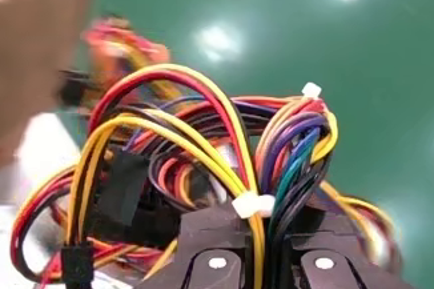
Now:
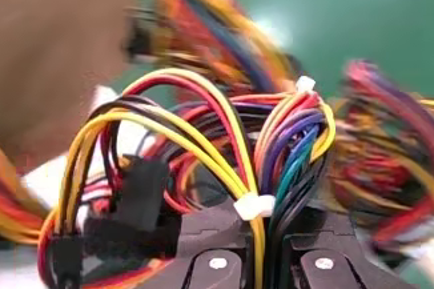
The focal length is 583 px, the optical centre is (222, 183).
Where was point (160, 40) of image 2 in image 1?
[93, 92]
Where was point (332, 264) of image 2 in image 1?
on the gripper
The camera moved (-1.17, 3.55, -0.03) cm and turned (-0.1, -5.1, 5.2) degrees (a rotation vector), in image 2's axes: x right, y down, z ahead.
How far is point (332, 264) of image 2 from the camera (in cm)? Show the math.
Same point in image 1: it moves with the camera, so can't triangulate
Depth by eye ≈ 11.6 cm
